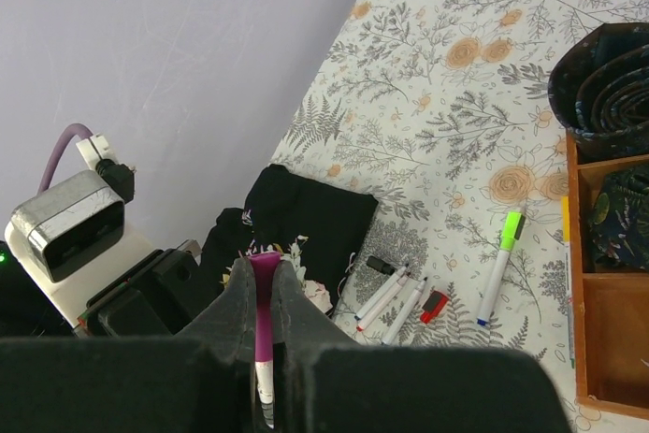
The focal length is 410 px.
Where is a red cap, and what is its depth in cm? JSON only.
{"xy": [433, 306], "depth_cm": 39.6}
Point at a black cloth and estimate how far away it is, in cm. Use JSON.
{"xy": [309, 216], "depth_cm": 54.1}
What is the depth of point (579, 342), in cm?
27.6
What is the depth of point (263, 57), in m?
0.671
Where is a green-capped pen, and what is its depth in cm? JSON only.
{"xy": [500, 253], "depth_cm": 36.8}
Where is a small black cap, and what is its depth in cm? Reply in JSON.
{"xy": [379, 265], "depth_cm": 45.6}
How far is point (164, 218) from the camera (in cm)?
70.3
